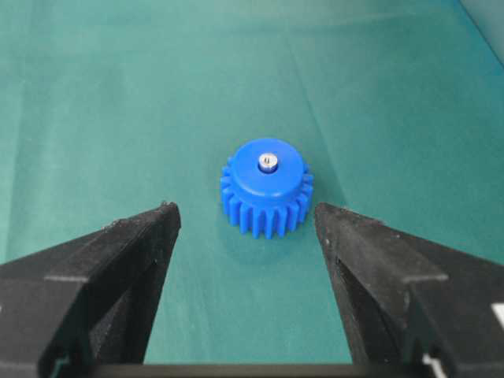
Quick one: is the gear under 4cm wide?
No.
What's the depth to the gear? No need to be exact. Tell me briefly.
33cm from the camera.
